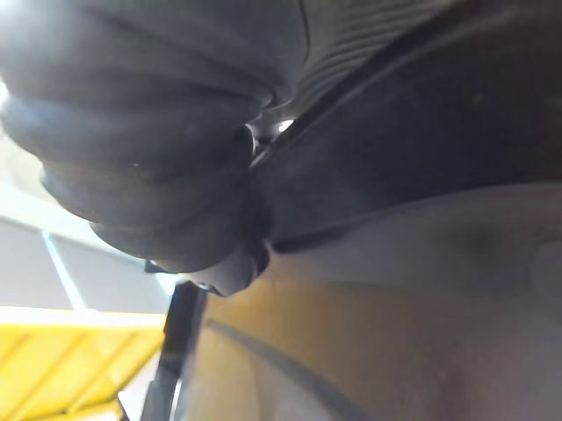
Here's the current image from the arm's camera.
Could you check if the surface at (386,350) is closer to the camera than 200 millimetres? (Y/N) Y
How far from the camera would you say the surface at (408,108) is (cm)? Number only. 6.6
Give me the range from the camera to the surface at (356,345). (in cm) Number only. 7.3
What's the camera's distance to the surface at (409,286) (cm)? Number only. 6.6
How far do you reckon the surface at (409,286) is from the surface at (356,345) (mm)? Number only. 22
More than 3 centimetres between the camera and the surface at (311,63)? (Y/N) Y
